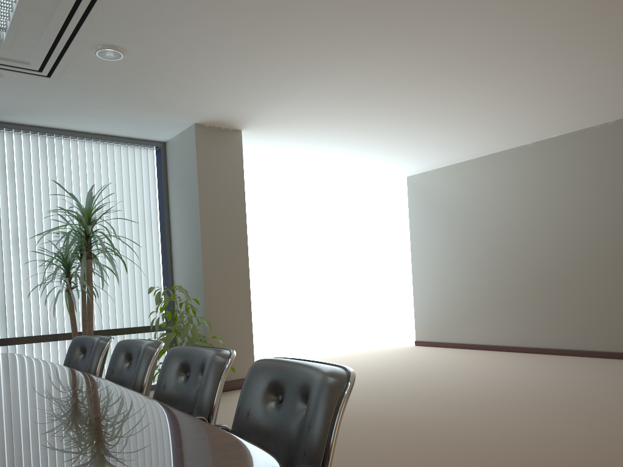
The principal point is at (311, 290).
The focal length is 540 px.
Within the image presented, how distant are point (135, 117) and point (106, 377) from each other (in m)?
3.37

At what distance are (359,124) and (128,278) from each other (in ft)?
10.9

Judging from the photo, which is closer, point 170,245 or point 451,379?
point 451,379

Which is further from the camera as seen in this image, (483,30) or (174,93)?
(174,93)

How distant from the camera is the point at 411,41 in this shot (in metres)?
4.28

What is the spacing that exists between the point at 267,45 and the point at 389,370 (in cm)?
429

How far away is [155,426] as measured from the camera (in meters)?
1.50

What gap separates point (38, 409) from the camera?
184 cm

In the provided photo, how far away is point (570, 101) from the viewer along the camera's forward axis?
5955 mm

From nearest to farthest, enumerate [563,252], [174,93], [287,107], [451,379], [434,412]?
[434,412], [174,93], [287,107], [451,379], [563,252]

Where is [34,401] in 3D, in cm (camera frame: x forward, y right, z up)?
(201, -104, -41)

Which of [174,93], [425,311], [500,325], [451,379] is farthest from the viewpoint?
[425,311]

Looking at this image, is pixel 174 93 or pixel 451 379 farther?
pixel 451 379

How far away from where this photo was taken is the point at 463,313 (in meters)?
8.79

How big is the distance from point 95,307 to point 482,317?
5.69 m

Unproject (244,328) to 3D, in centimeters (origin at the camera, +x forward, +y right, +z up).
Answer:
(630, -78, -45)

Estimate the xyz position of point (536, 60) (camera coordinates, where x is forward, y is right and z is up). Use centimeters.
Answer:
(478, 200, 205)

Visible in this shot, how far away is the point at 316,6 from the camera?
12.0 ft

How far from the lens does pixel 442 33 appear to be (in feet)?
13.7

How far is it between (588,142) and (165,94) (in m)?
5.41

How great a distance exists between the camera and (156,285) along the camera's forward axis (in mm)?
6672

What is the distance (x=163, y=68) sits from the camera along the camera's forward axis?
452cm

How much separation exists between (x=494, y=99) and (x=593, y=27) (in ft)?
5.18
